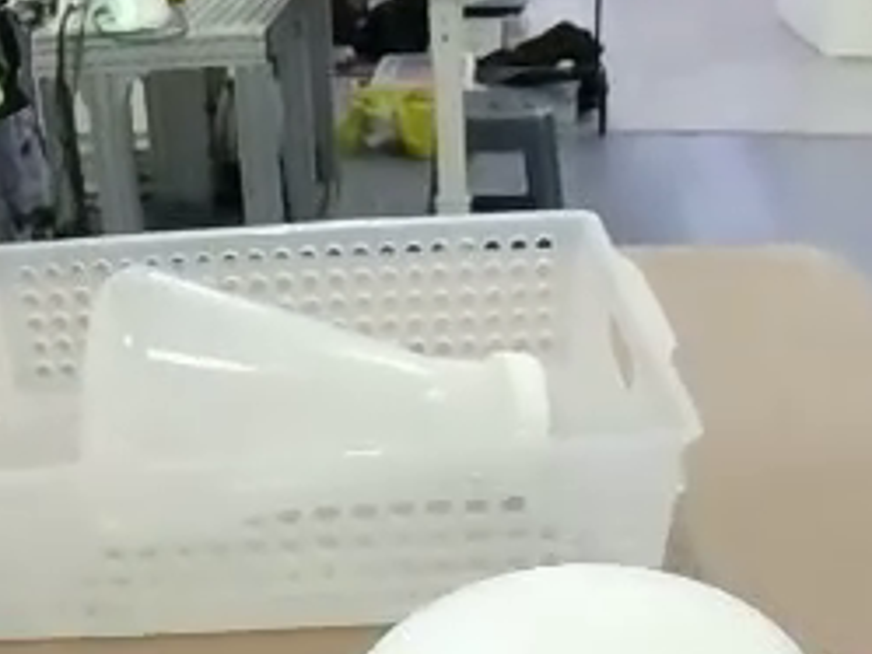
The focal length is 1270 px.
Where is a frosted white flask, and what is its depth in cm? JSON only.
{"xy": [194, 372], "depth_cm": 42.6}
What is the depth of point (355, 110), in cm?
358.2
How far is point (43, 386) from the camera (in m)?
0.568
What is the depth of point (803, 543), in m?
0.458
